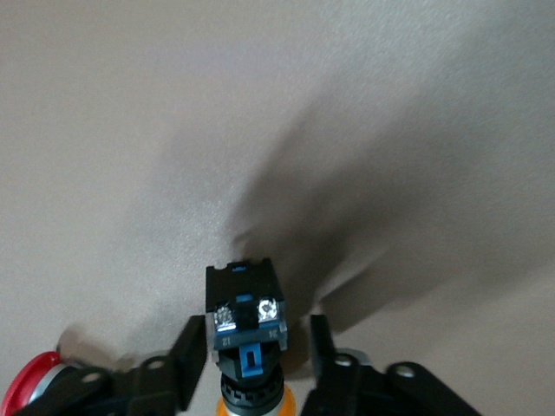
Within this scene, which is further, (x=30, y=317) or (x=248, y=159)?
(x=30, y=317)

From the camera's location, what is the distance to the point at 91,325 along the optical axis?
0.194 m

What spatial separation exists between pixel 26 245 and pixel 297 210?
154 mm

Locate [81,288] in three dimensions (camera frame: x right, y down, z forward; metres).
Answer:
(-0.110, 0.044, 0.186)

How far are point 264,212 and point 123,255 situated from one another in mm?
80

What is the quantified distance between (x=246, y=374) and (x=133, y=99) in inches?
4.84

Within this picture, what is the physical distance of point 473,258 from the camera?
0.444 ft

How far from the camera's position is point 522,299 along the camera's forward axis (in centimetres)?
13.7

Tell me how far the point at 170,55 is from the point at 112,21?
2.8 centimetres

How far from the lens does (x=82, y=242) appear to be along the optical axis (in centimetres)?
17.5

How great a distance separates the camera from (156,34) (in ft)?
0.433

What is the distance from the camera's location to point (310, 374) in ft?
0.567

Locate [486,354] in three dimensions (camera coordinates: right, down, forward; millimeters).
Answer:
(92, 65, 148)

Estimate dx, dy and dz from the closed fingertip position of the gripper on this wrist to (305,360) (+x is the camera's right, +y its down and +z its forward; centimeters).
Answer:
(2.4, 1.7, 0.6)

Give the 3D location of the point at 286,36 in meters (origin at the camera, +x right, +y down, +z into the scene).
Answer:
(0.003, -0.063, 0.123)

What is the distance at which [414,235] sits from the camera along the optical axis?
0.137 m

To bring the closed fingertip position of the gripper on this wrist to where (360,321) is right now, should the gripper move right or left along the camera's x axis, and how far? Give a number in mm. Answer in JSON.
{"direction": "right", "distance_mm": 48}

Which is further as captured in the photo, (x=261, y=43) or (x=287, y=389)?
(x=287, y=389)

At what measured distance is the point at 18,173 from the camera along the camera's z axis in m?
0.169

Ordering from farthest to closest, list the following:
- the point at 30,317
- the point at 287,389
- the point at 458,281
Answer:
1. the point at 30,317
2. the point at 287,389
3. the point at 458,281

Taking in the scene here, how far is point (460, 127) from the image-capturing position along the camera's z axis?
12.1cm

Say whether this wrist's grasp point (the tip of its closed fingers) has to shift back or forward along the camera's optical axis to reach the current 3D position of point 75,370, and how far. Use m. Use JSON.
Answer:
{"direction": "forward", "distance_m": 0.034}

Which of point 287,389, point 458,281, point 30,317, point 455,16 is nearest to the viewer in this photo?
point 455,16

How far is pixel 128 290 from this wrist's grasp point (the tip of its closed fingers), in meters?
0.074

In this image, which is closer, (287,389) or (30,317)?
(287,389)

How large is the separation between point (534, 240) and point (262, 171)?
4.34 inches
